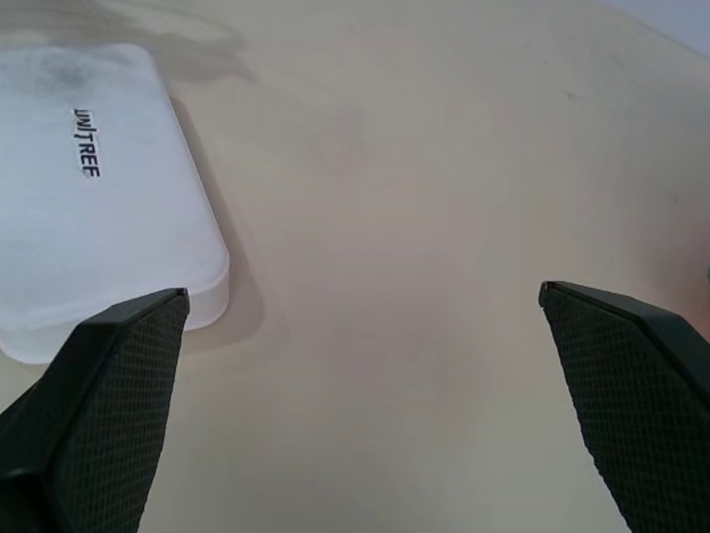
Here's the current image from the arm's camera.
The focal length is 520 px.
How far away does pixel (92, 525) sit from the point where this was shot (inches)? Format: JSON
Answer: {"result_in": 2.4}
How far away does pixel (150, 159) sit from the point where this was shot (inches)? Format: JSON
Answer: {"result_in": 8.7}
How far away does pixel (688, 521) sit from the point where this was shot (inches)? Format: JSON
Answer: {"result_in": 2.6}
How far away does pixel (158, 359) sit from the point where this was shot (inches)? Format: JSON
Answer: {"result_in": 3.4}
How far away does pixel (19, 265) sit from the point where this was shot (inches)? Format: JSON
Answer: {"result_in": 6.8}
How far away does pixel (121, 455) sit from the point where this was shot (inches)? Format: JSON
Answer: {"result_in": 2.7}
